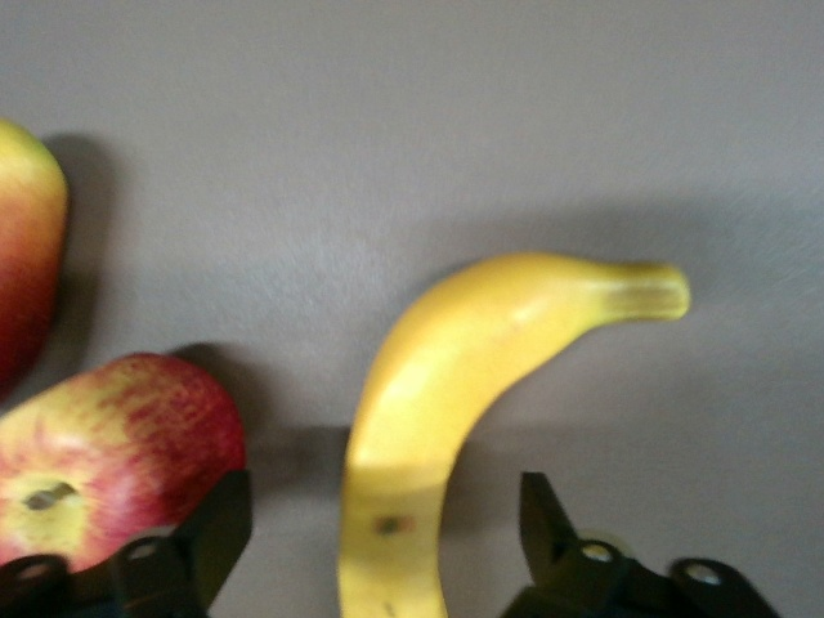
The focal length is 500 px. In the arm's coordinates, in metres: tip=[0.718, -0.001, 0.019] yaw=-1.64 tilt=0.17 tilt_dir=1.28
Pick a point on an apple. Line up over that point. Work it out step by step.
Apple: at (104, 449)
Going straight down, the gripper lands at: (384, 503)
Error right in the image ≈ -0.066 m
Error up in the image ≈ 0.028 m
Image right, in the arm's axes = (cos(yaw), sin(yaw)) = (cos(-1.64), sin(-1.64)) = (-0.069, -0.998)
Image up, in the arm's axes = (-sin(yaw), cos(yaw)) = (0.998, -0.069)
Move = error right × image right + error up × image up = -0.066 × (-0.069, -0.998) + 0.028 × (0.998, -0.069) = (0.032, 0.064) m
Goal = tip + move = (0.718, -0.001) + (0.032, 0.064) = (0.750, 0.063) m
Distance to move = √(0.032² + 0.064²) = 0.072 m
Already lined up (within 0.02 m)? 0.072 ≥ 0.02, so no
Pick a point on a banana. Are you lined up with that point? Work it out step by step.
Banana: at (439, 388)
Going straight down, the gripper lands at: (384, 503)
Error right in the image ≈ 0.021 m
Error up in the image ≈ 0.042 m
Image right, in the arm's axes = (cos(yaw), sin(yaw)) = (cos(-1.64), sin(-1.64)) = (-0.069, -0.998)
Image up, in the arm's axes = (-sin(yaw), cos(yaw)) = (0.998, -0.069)
Move = error right × image right + error up × image up = 0.021 × (-0.069, -0.998) + 0.042 × (0.998, -0.069) = (0.040, -0.024) m
Goal = tip + move = (0.718, -0.001) + (0.040, -0.024) = (0.758, -0.025) m
Distance to move = √(0.040² + (-0.024)²) = 0.047 m
Lined up (within 0.02 m)? 0.047 ≥ 0.02, so no
